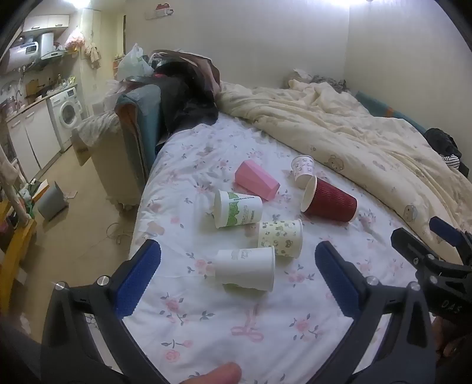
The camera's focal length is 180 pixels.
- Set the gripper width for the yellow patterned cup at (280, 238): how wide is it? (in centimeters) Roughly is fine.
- Looks like 7 centimeters.
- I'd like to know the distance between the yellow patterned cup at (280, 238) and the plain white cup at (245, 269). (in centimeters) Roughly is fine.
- Around 8 centimeters.
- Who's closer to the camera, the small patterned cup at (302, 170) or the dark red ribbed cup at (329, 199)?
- the dark red ribbed cup
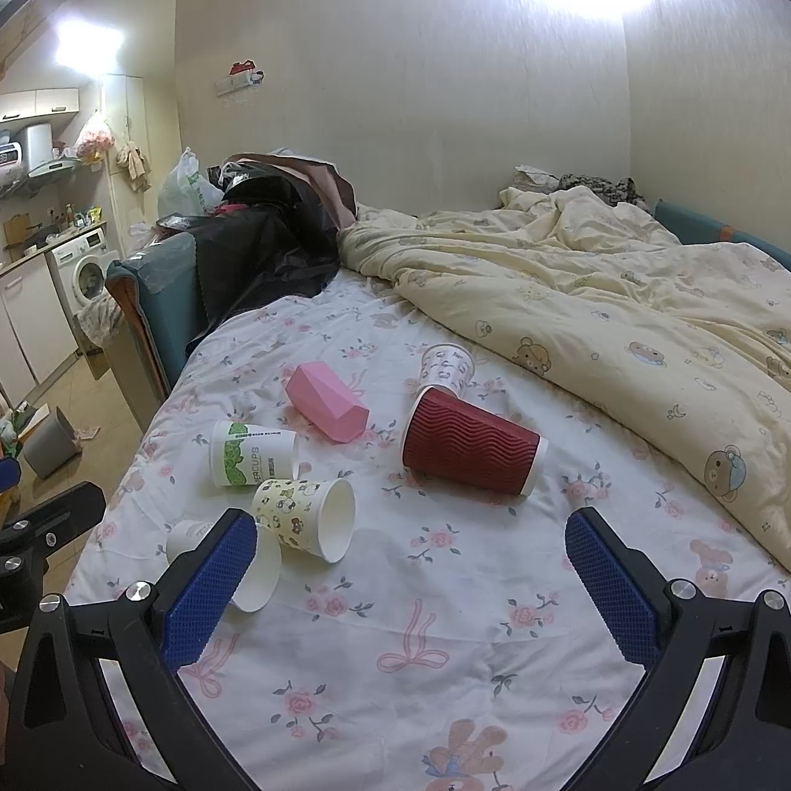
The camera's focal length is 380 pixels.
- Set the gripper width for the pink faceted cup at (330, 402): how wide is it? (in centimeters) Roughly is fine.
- Looks like 6 centimeters.
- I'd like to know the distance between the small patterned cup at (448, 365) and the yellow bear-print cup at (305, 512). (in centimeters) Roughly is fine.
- Around 26 centimeters.
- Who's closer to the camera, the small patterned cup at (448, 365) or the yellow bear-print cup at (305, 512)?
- the yellow bear-print cup
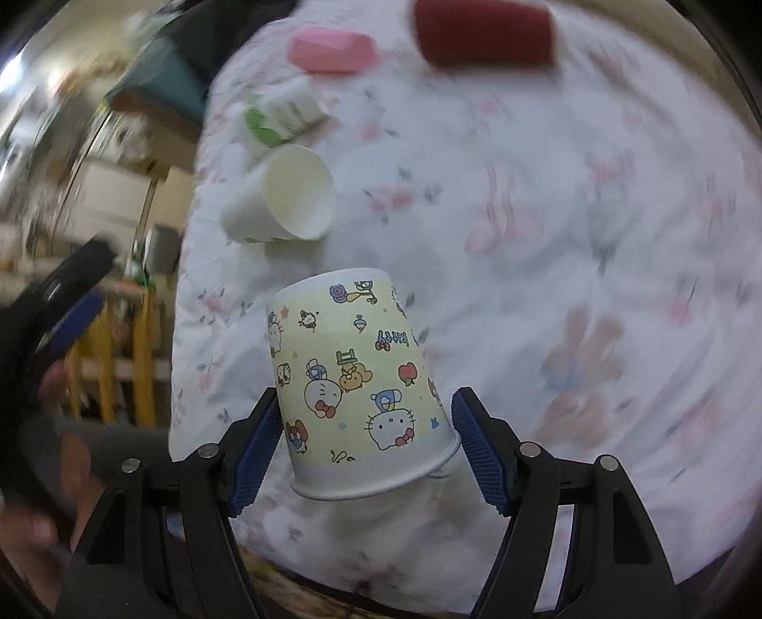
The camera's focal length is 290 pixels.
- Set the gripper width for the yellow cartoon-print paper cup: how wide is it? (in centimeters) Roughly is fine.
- Looks like 5 centimeters.
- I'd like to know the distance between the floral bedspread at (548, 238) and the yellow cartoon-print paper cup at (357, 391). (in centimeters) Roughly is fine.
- Around 14 centimeters.
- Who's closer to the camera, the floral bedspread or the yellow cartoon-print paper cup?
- the yellow cartoon-print paper cup
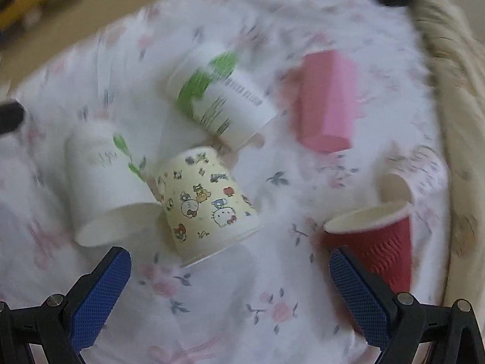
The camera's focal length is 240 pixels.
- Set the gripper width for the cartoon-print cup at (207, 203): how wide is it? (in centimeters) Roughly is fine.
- Looks like 6 centimeters.
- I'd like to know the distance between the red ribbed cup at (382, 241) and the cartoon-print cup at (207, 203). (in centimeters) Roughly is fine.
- Around 14 centimeters.
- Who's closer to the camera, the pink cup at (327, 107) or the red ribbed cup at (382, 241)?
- the red ribbed cup
